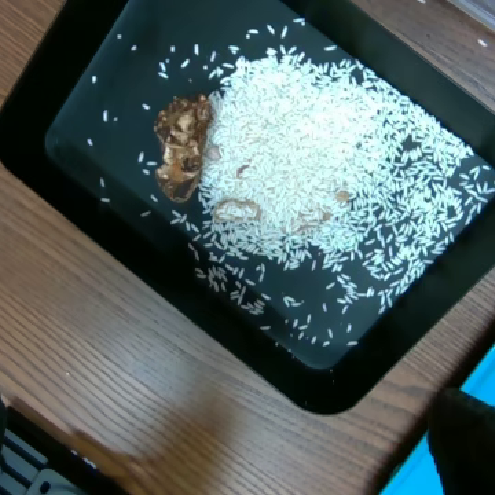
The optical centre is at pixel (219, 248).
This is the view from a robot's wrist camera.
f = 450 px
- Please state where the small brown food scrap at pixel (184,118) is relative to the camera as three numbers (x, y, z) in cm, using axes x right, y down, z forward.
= [-1.9, -7.4, 25.4]
